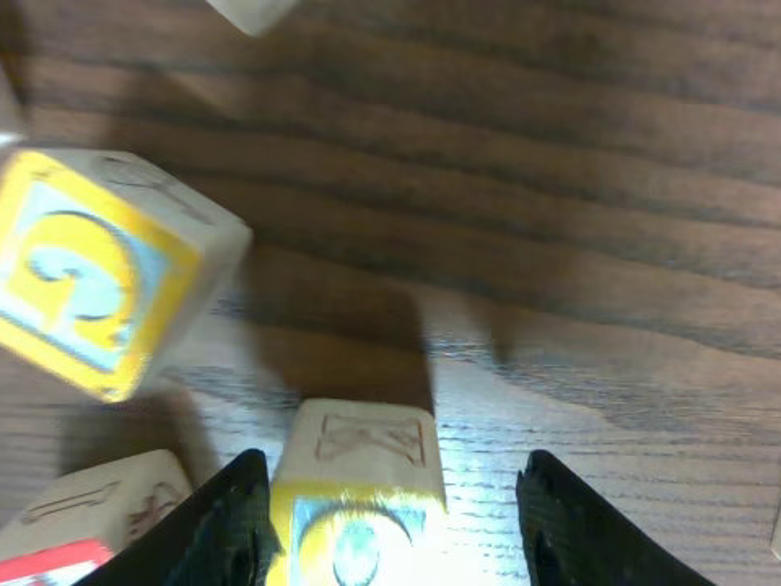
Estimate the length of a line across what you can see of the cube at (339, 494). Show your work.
True size ≈ 2.9 cm
Edges: (272, 491), (444, 499)
Apparent size = √((444 − 272)² + (499 − 491)²) = 172 px
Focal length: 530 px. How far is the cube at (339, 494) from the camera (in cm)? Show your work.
Distance = focal length × true size / apparent size = 530 × 2.9 / 172 = 8.9 cm
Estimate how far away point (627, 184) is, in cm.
10.6
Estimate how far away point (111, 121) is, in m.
0.103
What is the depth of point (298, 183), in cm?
10.6
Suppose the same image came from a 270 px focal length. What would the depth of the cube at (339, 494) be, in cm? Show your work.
Distance = focal length × true size / apparent size = 270 × 2.9 / 172 = 4.6 cm
